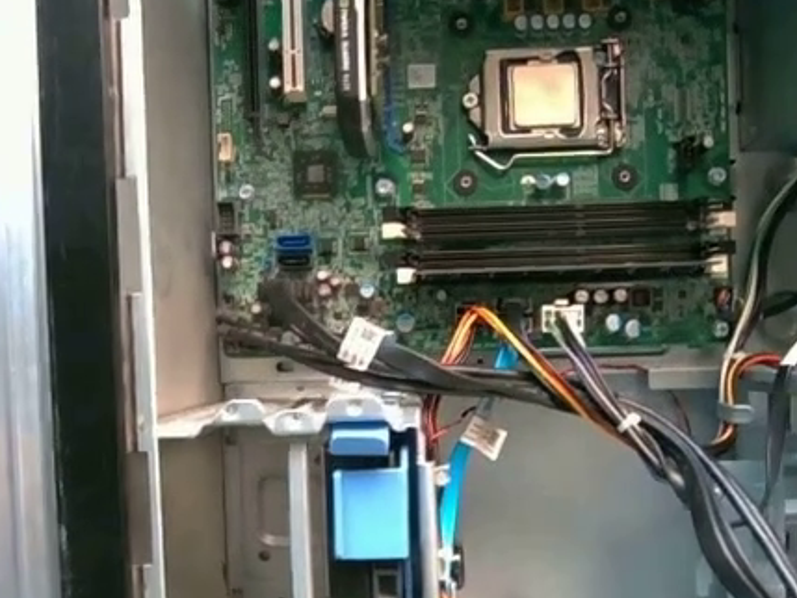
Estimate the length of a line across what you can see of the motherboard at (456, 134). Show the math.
Physical size: about 24.4 cm
Edge pixels: (216, 134), (731, 134)
Size in pixels = 731 - 216 = 515 px
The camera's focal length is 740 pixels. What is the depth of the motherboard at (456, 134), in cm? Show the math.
Distance = focal length * physical size / size in pixels = 740 * 24.4 / 515 = 35.1 cm
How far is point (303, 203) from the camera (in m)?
0.35
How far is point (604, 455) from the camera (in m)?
0.37
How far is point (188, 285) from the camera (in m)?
0.32
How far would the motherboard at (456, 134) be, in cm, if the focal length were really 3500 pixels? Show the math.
Distance = focal length * physical size / size in pixels = 3500 * 24.4 / 515 = 165.8 cm
